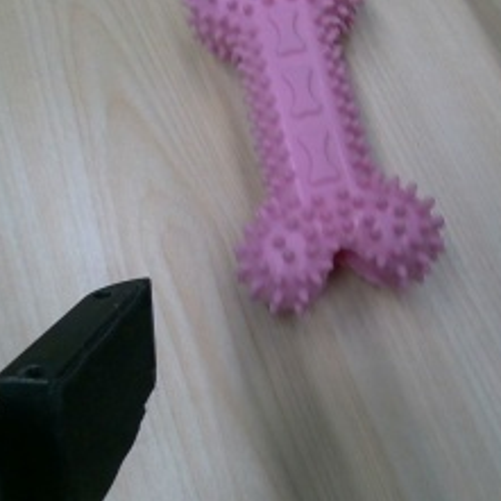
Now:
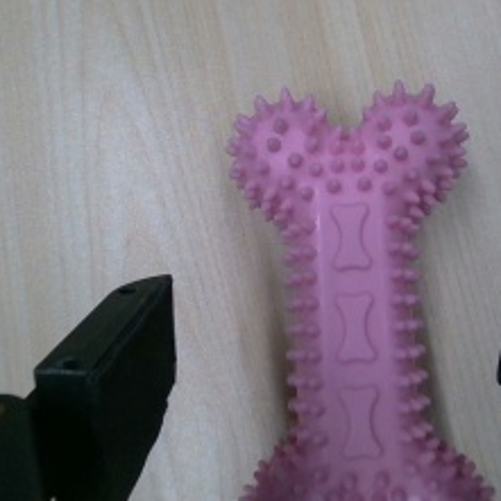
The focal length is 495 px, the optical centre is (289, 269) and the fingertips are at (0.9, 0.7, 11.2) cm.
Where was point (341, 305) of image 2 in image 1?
[288, 77]
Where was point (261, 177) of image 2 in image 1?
[210, 5]
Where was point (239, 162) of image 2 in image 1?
[191, 0]
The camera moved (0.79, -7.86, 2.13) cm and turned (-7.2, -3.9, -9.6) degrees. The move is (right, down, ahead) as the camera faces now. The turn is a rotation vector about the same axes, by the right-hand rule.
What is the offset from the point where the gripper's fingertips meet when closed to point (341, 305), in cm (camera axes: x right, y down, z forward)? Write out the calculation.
Match in image 1: (288, 77)
Lens distortion: small
Without the rotation = (288, 77) rotated by (7.2, 3.9, 9.6) degrees = (362, 6)
Shift in y = 6 − 305 = -299 px
Pixels from centre = 6 − 269 = -263 px
Depth = (focal length × move down − pixels from centre × move ahead) ÷ shift = (495 × (-7.86) − (-263) × 2.13) ÷ (-299) = (-3890.7 − (-560.19)) ÷ (-299) = -3330.51 ÷ (-299) = 11.1 cm
Right of the camera = (x − centre x) × depth ÷ focal length = (341 − 289) × 11.1 ÷ 495 = 1.2 cm
Down from the camera = (y − centre y) × depth ÷ focal length = (305 − 269) × 11.1 ÷ 495 = 0.8 cm
From the fingertips = (right, down, depth) − fingertips = (1.2, 0.8, 11.1) − (0.9, 0.7, 11.2) = (0.3, 0.1, -0.1) cm
Is that point where the fingertips would close? yes
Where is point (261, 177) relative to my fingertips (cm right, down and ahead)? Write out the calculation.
Match in image 1: (210, 5)
Lens distortion: small
Without the rotation = (210, 5) rotated by (7.2, 3.9, 9.6) degrees = (293, -87)
Shift in y = -87 − 177 = -264 px
Pixels from centre = -87 − 269 = -356 px
Depth = (focal length × move down − pixels from centre × move ahead) ÷ shift = (495 × (-7.86) − (-356) × 2.13) ÷ (-264) = (-3890.7 − (-758.28)) ÷ (-264) = -3132.42 ÷ (-264) = 11.9 cm
Right of the camera = (x − centre x) × depth ÷ focal length = (261 − 289) × 11.9 ÷ 495 = -0.7 cm
Down from the camera = (y − centre y) × depth ÷ focal length = (177 − 269) × 11.9 ÷ 495 = -2.2 cm
From the fingertips = (right, down, depth) − fingertips = (-0.7, -2.2, 11.9) − (0.9, 0.7, 11.2) = (-1.6, -2.9, 0.7) cm
Is that point where the fingertips would close? no
